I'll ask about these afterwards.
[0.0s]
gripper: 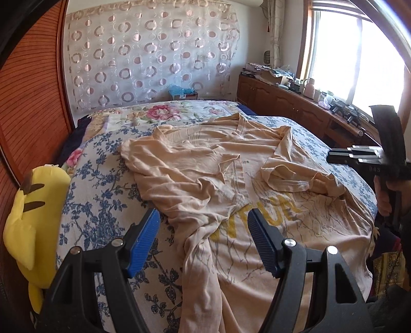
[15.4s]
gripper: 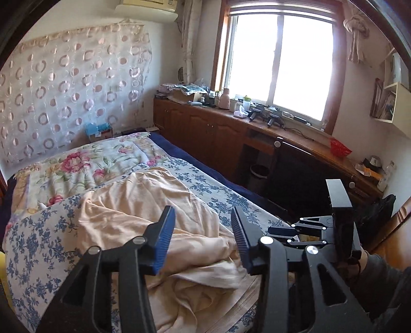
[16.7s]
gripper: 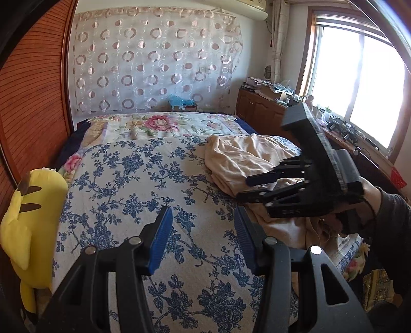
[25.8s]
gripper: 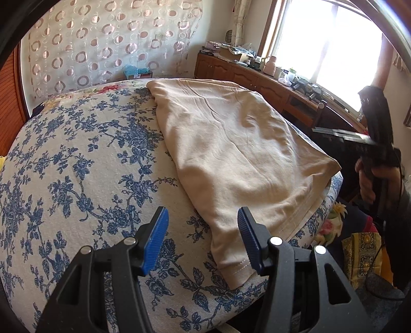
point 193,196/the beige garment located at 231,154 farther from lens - The beige garment located at 231,154
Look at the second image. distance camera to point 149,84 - 1834 millimeters
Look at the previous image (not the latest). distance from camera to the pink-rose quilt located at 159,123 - 1127 millimeters
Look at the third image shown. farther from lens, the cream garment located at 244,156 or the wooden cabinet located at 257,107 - The wooden cabinet
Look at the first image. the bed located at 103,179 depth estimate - 227 millimeters
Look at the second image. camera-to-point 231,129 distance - 1370 millimeters
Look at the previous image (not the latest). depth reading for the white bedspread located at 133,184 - 263 millimeters
